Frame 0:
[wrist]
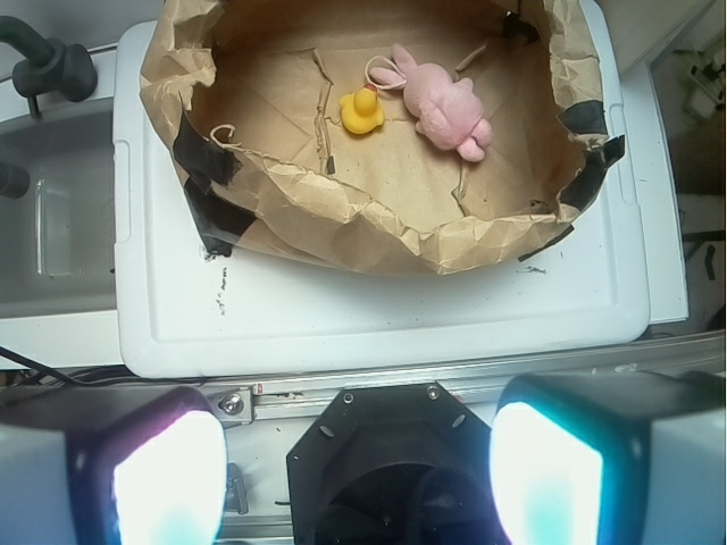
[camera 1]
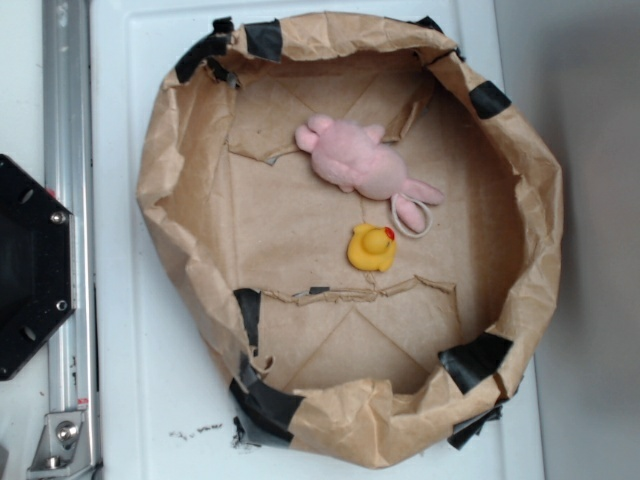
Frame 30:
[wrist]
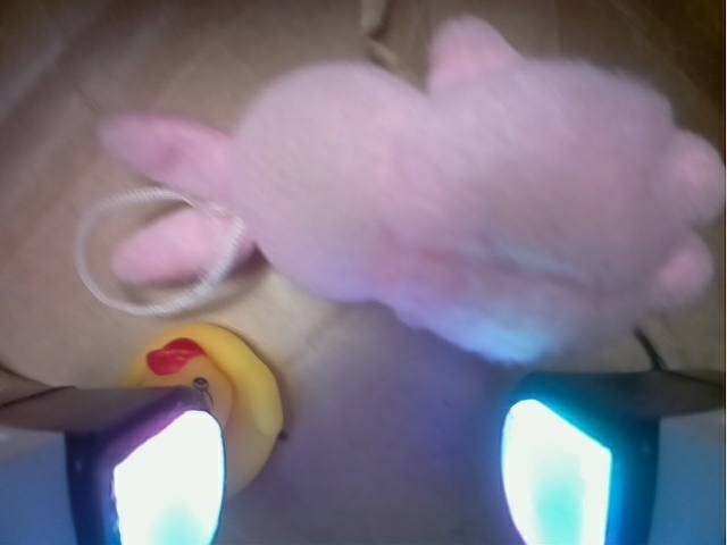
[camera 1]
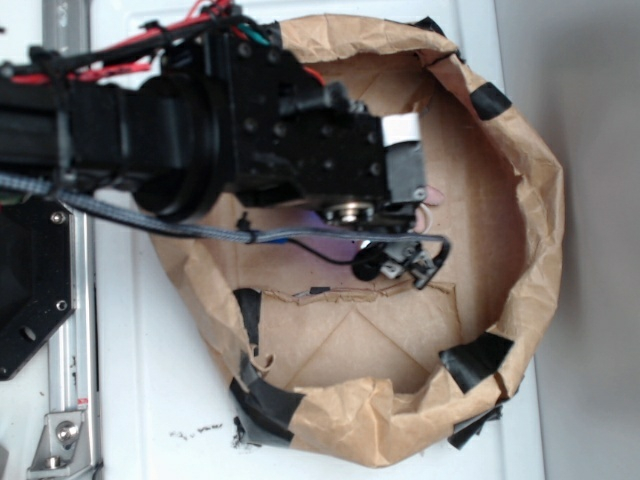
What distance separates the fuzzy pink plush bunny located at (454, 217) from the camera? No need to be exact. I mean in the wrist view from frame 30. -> 43 mm.
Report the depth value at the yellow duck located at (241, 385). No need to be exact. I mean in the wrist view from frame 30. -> Maybe 73 mm.
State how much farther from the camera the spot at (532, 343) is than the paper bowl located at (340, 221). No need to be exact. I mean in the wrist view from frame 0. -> Estimated 98 mm.
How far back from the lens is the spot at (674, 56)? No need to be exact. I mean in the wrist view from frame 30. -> It's 75 mm away.
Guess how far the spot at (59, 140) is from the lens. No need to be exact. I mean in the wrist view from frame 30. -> 77 mm, roughly.
